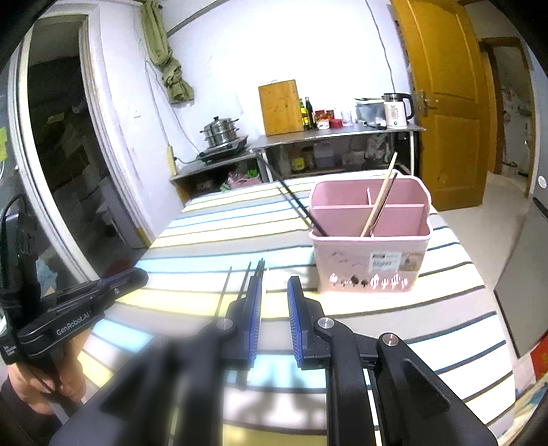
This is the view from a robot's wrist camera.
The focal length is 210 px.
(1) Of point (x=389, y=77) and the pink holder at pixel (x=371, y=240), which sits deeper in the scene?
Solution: point (x=389, y=77)
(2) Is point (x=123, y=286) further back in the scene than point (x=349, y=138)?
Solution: no
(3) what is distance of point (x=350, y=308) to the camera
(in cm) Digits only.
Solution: 25.5
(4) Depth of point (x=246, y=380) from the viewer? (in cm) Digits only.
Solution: 20.3
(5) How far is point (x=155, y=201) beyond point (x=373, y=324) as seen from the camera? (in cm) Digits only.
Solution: 105.8
